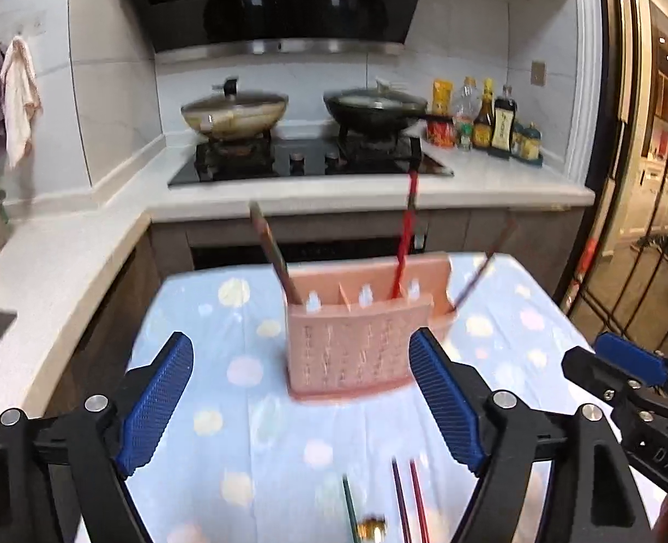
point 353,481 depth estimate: 29 cm
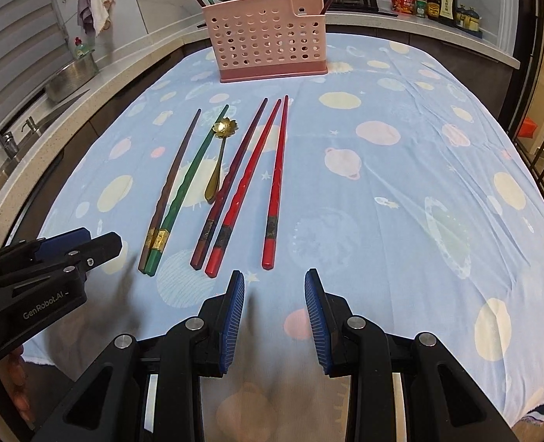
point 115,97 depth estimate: 45 cm
